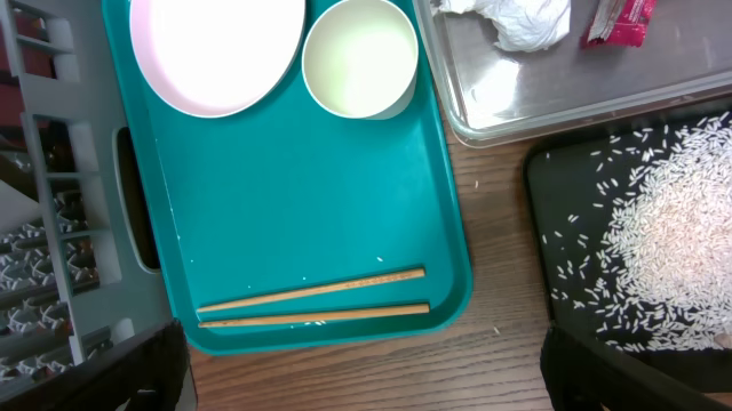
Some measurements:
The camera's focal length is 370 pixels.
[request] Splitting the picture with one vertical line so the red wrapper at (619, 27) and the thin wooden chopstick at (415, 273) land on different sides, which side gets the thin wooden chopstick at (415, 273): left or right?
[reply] Left
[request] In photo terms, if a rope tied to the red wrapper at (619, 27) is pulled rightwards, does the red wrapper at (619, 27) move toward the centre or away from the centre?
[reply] Away from the centre
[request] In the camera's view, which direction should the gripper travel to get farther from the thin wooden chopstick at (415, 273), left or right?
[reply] Left
